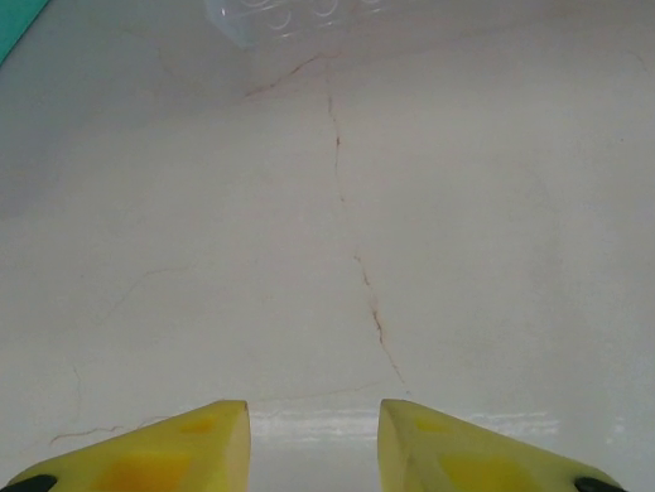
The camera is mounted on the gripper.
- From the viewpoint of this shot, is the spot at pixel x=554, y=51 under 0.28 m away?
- Yes.
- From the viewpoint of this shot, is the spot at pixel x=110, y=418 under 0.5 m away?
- Yes.
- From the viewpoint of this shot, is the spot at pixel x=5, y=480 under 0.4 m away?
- Yes.
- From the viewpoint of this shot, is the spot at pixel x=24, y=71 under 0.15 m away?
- No.
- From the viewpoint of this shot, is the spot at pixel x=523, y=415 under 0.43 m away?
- Yes.
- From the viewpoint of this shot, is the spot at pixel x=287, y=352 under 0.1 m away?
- No.
